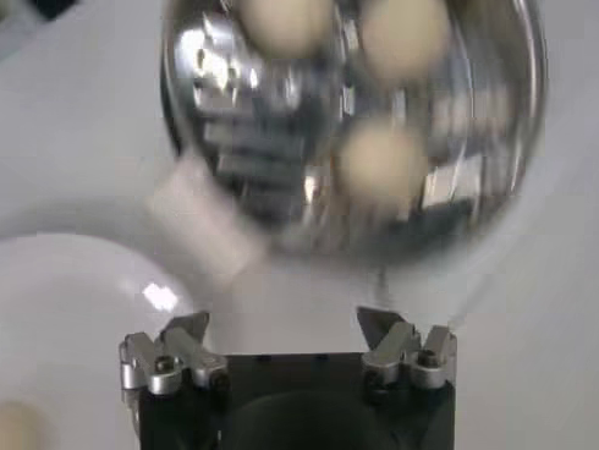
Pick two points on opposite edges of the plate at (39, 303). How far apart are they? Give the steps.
Real size: about 20.0 cm
Edges: (45, 422), (47, 235)
Size in the image = sqrt((47 - 45)^2 + (422 - 235)^2) = 187 px
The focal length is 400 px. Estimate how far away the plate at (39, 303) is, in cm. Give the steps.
Distance from the camera = focal length * real size / size in the image = 400 * 20.0 / 187 = 42.8 cm
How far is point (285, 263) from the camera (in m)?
0.496
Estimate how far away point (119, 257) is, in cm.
42.7
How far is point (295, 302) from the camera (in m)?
0.500
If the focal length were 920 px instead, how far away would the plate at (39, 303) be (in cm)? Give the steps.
Distance from the camera = focal length * real size / size in the image = 920 * 20.0 / 187 = 98.4 cm
